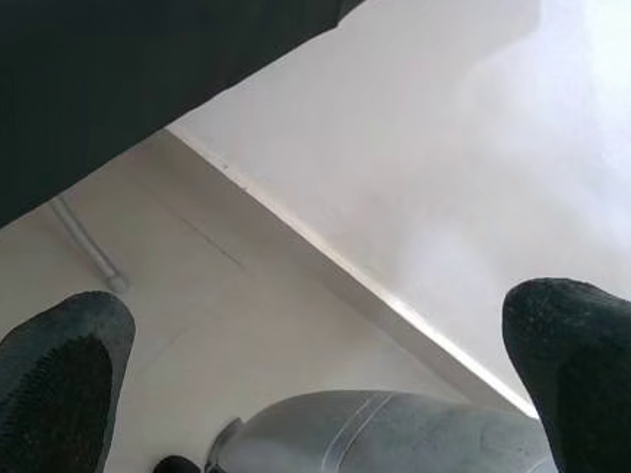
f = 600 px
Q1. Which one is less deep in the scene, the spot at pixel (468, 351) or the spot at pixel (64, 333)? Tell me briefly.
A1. The spot at pixel (64, 333), it seems.

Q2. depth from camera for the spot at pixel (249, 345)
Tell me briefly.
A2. Close to 0.919 metres.

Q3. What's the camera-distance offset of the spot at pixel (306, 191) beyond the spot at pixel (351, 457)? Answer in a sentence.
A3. The spot at pixel (306, 191) sits 0.566 metres further back.

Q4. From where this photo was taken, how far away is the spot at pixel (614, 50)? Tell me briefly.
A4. 0.500 metres from the camera.

